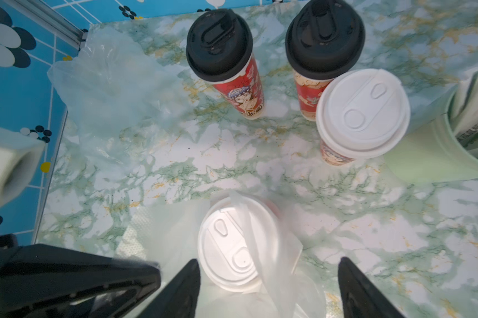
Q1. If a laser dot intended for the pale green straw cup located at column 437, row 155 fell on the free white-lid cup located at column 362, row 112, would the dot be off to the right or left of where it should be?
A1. Left.

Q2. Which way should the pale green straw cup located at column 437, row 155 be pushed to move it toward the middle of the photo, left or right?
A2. Left.

